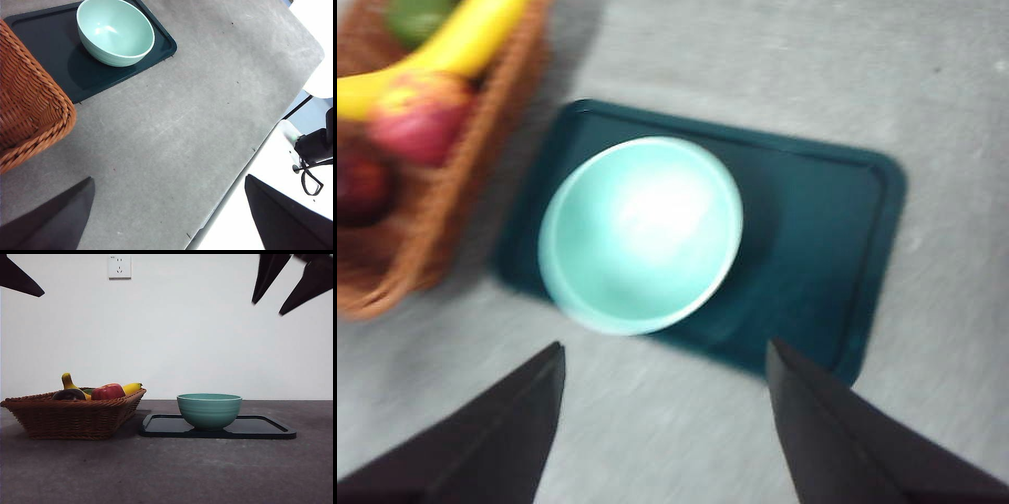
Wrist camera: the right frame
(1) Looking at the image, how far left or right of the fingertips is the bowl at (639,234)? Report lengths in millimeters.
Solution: left 17 millimeters
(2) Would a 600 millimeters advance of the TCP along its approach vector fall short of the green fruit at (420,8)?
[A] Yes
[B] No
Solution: B
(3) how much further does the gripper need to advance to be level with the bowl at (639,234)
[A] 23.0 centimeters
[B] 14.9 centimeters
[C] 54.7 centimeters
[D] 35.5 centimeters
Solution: A
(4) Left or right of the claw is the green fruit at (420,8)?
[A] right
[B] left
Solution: B
